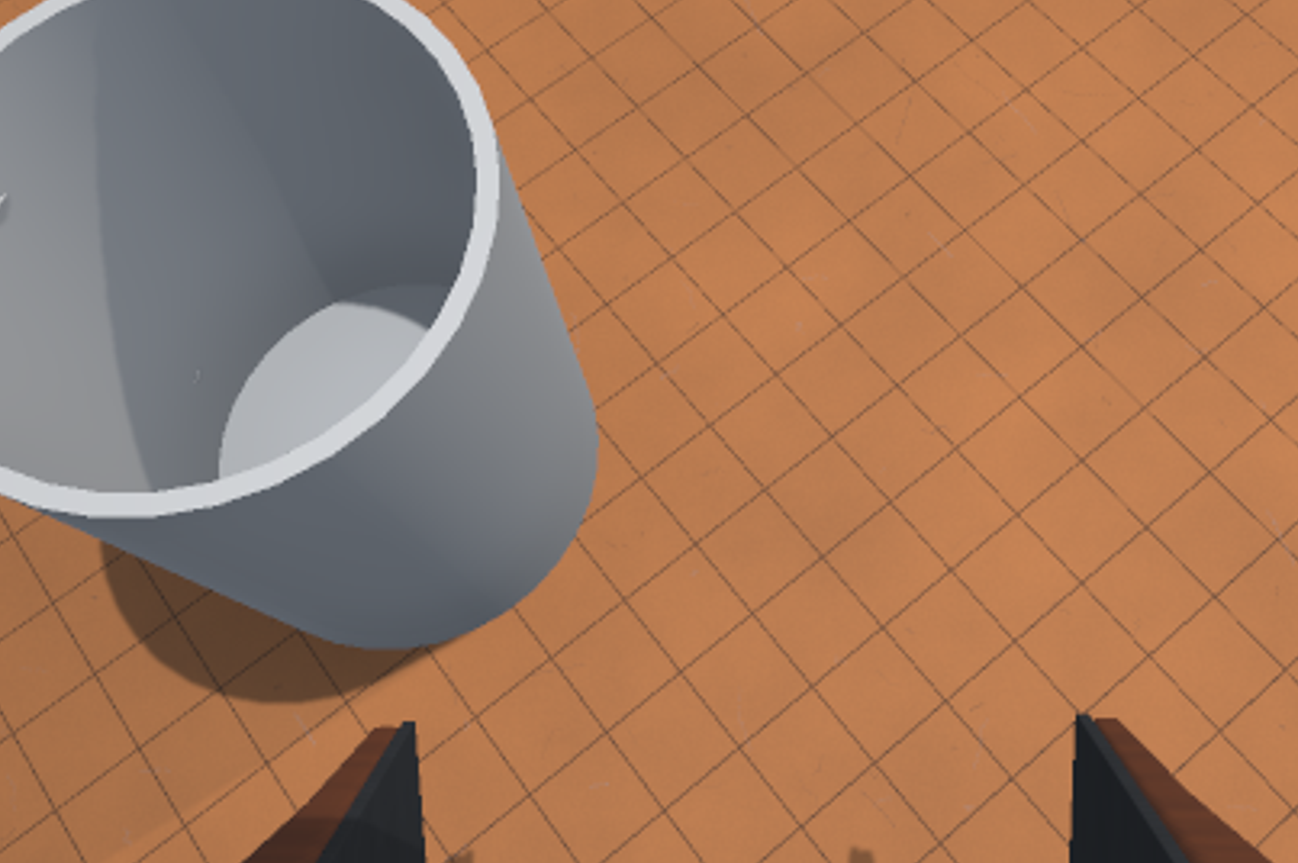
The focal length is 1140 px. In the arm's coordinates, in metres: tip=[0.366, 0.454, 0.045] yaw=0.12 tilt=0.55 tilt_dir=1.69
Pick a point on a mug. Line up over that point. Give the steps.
Mug: at (239, 297)
Spot straight below the gripper: (746, 811)
Gap right in the picture ~ -0.101 m
Gap up in the picture ~ 0.100 m
Picture right, in the arm's axes = (cos(yaw), sin(yaw)) = (cos(0.12), sin(0.12)) = (0.993, 0.120)
Picture up, in the arm's axes = (-sin(yaw), cos(yaw)) = (-0.120, 0.993)
Move = gap right * picture right + gap up * picture up = -0.101 * (0.993, 0.120) + 0.100 * (-0.120, 0.993) = (-0.112, 0.087) m
Target = tip + move = (0.366, 0.454) + (-0.112, 0.087) = (0.254, 0.541) m
Length of the move = sqrt((-0.112)**2 + 0.087**2) = 0.142 m
Lined up already (within 0.02 m)? 0.142 >= 0.02, so no
